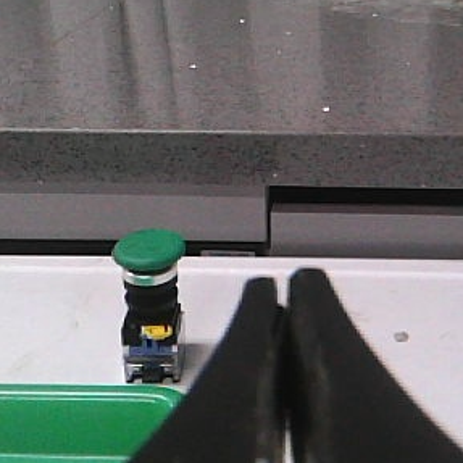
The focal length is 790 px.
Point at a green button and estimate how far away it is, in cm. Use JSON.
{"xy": [147, 249], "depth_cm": 42.9}
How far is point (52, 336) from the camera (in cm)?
48.2
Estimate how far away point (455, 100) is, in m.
0.599
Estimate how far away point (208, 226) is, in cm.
57.7
